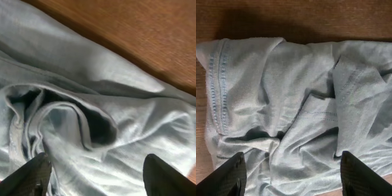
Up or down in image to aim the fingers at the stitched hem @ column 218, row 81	Up.
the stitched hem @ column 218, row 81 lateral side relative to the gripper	Left.
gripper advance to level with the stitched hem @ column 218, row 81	0.04 meters.
